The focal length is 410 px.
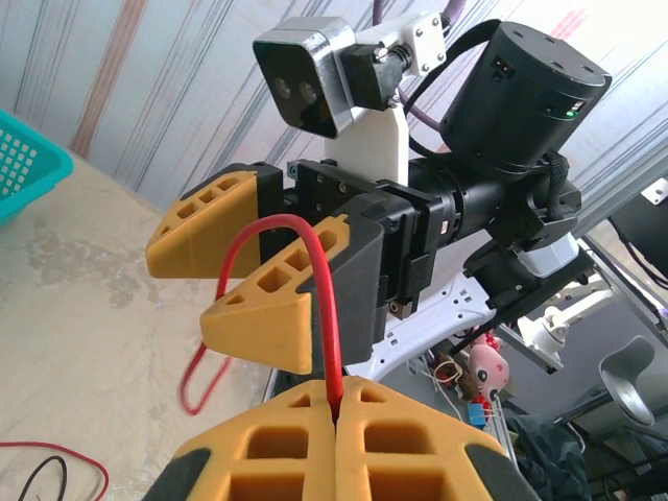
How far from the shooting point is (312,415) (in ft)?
0.240

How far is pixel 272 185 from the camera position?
7.91 inches

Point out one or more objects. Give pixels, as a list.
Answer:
- red cable (326, 303)

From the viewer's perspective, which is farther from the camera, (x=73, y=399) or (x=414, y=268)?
(x=73, y=399)

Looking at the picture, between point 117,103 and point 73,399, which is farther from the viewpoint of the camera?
point 117,103

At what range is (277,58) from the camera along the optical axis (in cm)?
16.4

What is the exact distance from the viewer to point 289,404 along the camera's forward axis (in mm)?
78

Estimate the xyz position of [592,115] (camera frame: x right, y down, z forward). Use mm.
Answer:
(407, -205, 623)

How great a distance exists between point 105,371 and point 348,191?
1.425ft

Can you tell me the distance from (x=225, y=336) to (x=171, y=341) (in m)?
0.463

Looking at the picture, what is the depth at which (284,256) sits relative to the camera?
14.6 cm

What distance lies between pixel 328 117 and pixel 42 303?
480mm

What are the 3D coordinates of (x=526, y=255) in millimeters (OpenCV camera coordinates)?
(204, 8, 420)

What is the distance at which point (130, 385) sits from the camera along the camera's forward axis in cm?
48.0

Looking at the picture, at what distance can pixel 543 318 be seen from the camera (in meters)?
1.281

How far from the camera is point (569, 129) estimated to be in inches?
7.66

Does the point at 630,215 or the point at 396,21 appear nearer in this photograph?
the point at 396,21

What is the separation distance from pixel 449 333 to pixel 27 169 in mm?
568
